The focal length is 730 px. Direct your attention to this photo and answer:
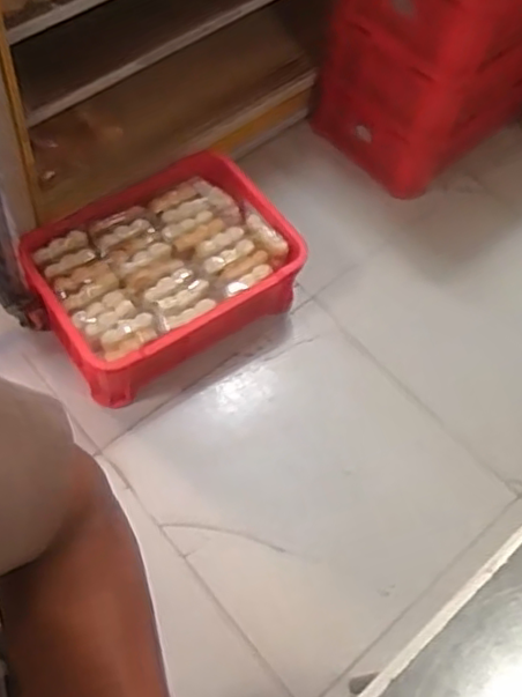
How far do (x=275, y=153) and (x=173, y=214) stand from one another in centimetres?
45.3

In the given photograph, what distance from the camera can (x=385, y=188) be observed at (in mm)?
1856

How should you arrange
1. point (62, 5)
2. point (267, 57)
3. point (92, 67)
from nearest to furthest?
point (62, 5)
point (92, 67)
point (267, 57)

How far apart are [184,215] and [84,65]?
14.19 inches

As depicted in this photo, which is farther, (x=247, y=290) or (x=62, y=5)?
(x=247, y=290)

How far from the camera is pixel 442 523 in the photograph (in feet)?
4.647

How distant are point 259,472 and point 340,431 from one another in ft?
0.614

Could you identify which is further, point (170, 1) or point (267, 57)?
point (267, 57)

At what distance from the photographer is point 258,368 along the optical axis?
5.156ft

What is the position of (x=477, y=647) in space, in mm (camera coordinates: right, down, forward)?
(184, 257, 661)

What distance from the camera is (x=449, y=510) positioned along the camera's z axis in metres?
1.425

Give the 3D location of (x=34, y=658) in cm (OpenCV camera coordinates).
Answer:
(-11.2, 15.1, 35.6)

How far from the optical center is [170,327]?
1.420 m

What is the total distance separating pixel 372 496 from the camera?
4.784 feet

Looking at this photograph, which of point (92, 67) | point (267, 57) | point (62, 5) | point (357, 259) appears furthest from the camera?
point (357, 259)

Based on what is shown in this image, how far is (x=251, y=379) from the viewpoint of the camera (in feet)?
5.118

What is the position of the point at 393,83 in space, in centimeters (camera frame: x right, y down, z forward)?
(28.4, -58.3, 160.6)

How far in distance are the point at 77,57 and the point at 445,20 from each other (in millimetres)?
707

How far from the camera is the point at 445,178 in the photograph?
1.865 meters

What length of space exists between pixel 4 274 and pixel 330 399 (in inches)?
28.08

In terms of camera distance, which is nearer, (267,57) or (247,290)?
(247,290)

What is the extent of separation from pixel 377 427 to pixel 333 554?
10.72 inches

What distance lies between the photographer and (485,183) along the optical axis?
1.872m
